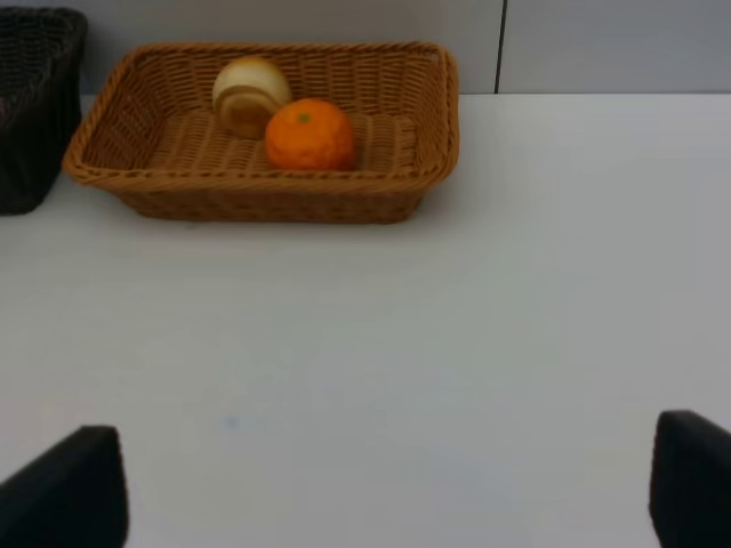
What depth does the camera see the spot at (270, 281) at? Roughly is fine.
51 cm

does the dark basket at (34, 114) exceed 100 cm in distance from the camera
no

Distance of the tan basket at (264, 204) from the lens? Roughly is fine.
52 cm

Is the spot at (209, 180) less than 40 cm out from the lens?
no

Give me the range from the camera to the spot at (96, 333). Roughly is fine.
48 cm

